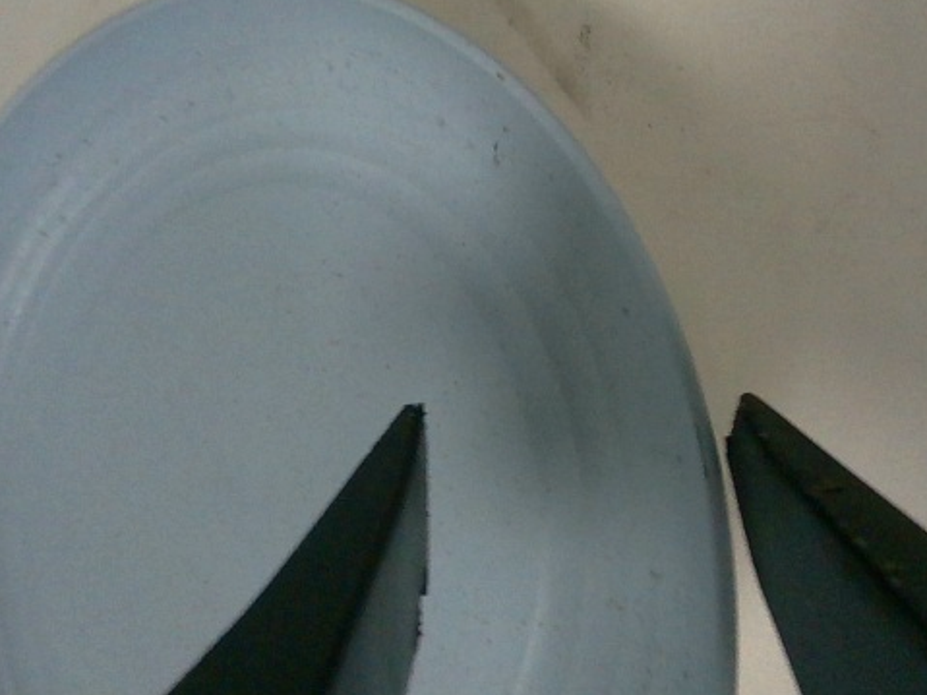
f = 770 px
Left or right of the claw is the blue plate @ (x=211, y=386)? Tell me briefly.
Should be left.
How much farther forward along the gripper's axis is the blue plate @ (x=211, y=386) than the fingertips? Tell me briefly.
0.073 m from the fingertips.
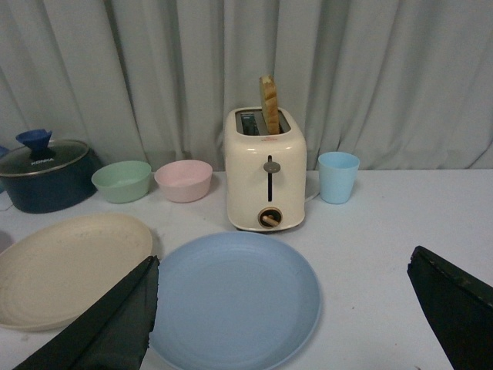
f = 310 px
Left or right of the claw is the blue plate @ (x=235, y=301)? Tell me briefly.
Should be left.
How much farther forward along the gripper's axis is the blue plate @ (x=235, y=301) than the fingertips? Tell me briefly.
0.193 m from the fingertips.
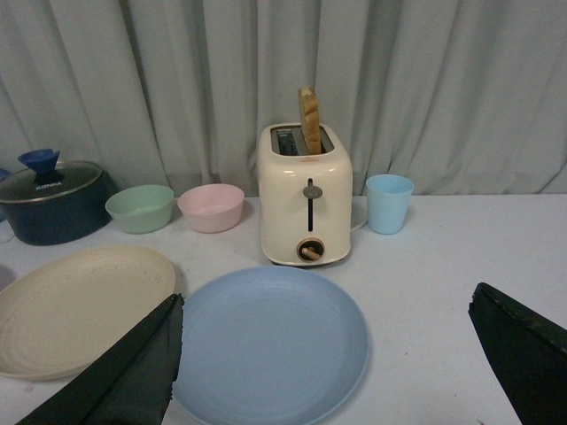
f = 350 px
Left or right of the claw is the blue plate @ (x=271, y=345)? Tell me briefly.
Should be left.
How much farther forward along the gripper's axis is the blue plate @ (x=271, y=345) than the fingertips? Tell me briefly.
0.195 m from the fingertips.
